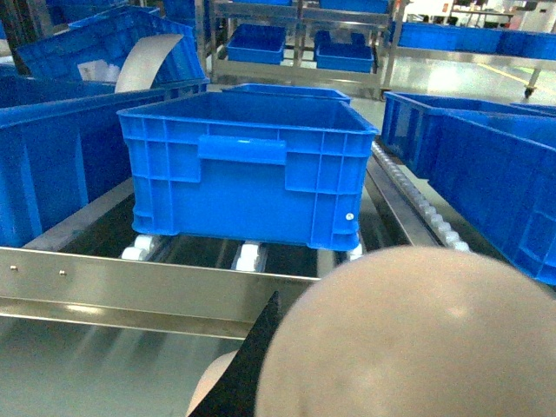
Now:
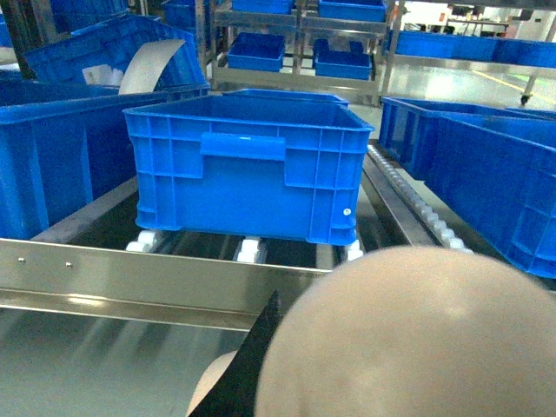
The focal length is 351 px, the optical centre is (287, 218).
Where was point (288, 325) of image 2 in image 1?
on the gripper
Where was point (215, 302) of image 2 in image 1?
[214, 311]
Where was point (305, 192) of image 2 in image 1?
[306, 196]
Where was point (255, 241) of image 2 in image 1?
[255, 246]
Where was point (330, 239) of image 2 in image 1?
[332, 244]
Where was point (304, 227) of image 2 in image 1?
[305, 232]
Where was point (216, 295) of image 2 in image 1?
[215, 304]
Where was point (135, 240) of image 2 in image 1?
[132, 245]
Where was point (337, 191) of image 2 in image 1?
[339, 196]
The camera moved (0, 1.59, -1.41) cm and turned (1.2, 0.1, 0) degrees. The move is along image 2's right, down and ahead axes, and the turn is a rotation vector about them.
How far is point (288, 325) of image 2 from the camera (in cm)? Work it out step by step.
In image 1: it moves with the camera, so can't triangulate
Estimated depth ≈ 7.8 cm
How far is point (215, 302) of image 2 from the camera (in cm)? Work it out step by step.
In image 1: (214, 311)
Lens distortion: small
Without the rotation = (214, 311) rotated by (-1.2, -0.1, 0) degrees = (213, 319)
Disparity in y = 319 - 302 = 17 px
Pixels from centre = 319 - 218 = 101 px
Depth = (focal length × move down - pixels from centre × move ahead) / disparity = (351 × 1.59 - 101 × (-1.41)) / 17 = (558.09 - (-142.41)) / 17 = 700.5 / 17 = 41.2 cm
